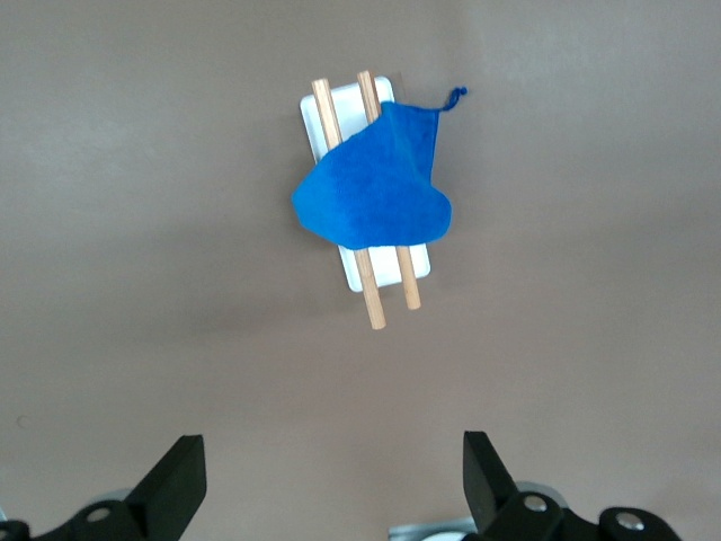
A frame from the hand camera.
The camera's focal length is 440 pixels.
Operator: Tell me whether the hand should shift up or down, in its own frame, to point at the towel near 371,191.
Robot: Shift up.
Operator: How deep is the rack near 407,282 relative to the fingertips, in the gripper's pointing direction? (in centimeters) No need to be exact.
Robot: I'd say 30cm.
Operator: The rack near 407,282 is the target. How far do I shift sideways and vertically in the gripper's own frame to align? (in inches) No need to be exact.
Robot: Shift 2in to the right and 1in up.
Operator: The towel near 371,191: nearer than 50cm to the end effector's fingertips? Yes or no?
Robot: yes
